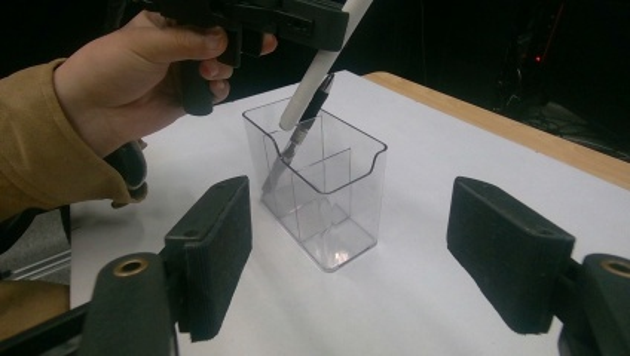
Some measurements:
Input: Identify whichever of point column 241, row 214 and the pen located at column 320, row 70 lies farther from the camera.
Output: the pen located at column 320, row 70
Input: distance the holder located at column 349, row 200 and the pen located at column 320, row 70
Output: 9.3 cm
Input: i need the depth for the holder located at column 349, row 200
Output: 23.4 cm
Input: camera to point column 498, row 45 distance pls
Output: 148.4 cm
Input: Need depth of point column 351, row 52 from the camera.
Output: 129.9 cm
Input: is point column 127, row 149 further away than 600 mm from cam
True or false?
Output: false
